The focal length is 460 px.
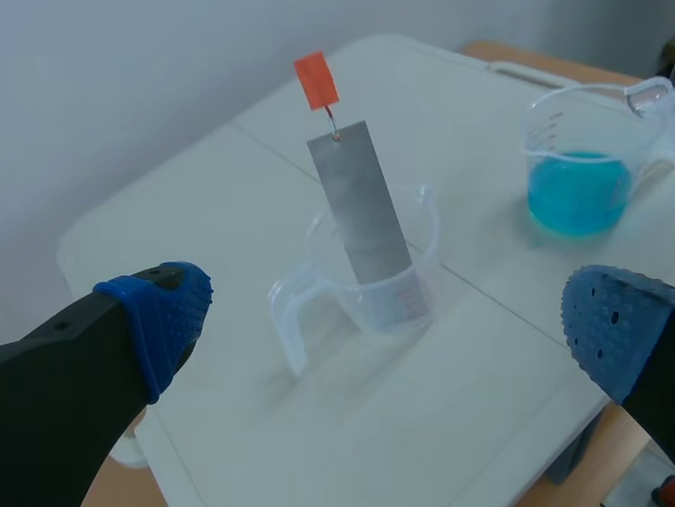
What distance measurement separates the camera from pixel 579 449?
1.295 feet

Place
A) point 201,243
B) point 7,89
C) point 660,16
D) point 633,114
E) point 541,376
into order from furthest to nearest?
point 660,16 > point 7,89 > point 201,243 > point 633,114 > point 541,376

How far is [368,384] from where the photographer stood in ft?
1.07

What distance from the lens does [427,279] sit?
13.34 inches

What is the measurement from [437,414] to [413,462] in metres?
0.04

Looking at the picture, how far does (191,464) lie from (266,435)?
0.06 metres

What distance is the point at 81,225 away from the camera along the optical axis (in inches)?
22.03

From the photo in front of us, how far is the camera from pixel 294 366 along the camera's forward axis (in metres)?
0.34

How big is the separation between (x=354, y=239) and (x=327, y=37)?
0.62m

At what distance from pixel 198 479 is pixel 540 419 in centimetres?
23.2

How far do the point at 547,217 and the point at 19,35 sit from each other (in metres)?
0.63

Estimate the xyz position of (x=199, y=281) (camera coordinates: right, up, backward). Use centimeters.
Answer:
(-3.3, -0.7, -11.0)

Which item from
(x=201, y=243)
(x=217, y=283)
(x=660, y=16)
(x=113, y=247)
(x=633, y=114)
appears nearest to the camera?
(x=633, y=114)

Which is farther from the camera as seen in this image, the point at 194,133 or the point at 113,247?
the point at 194,133

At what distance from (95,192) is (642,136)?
0.70m

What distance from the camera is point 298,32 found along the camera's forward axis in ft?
2.58

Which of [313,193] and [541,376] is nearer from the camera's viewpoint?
[541,376]

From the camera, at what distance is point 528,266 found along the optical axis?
1.172 feet

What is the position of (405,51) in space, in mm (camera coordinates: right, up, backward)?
(93, 278, -631)

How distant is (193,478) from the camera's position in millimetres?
308

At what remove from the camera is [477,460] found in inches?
10.85

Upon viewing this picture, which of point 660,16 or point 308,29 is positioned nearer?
point 308,29

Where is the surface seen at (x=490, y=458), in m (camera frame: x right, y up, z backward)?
(0.095, -0.127, -0.274)
